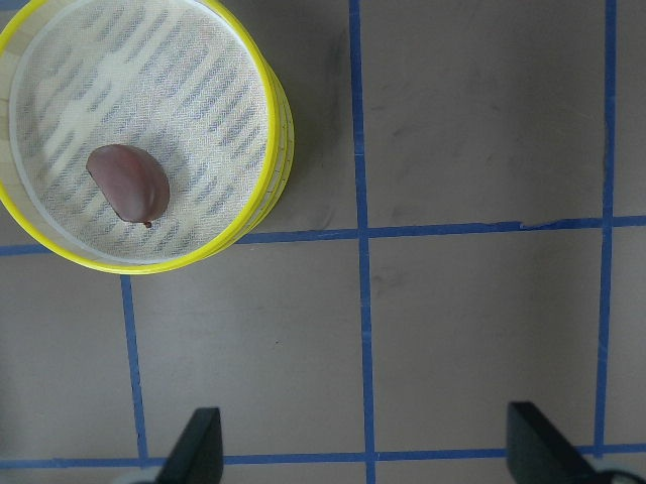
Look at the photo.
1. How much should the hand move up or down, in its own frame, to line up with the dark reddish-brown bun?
3.3 inches up
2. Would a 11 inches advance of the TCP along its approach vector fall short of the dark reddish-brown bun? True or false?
false
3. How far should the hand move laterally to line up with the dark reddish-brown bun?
6.2 inches to the left
